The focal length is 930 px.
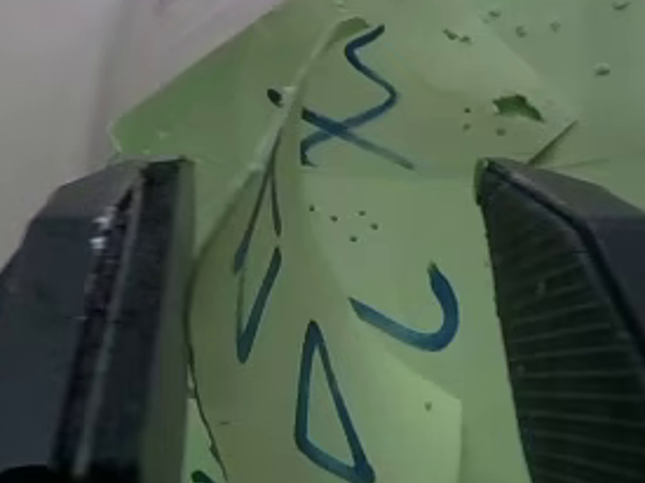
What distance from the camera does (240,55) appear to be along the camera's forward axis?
0.145m

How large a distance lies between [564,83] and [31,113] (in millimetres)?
88

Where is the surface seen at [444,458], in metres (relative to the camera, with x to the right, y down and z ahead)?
(0.017, 0.031, 0.142)

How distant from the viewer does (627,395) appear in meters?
0.068

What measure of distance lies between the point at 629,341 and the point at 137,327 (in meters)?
0.034

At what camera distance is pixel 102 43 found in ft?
0.509

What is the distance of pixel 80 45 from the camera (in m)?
0.155

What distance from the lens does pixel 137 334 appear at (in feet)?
0.207

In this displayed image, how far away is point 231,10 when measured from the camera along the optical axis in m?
0.154

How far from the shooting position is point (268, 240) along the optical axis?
0.118 metres

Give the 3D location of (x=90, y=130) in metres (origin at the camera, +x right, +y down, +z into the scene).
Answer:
(-0.039, -0.018, 0.150)

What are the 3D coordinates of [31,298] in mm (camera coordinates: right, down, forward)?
(-21, 4, 66)

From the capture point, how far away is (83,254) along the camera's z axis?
70mm

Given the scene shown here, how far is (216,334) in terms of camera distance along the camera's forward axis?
106mm

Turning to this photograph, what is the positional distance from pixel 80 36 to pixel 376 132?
54 mm
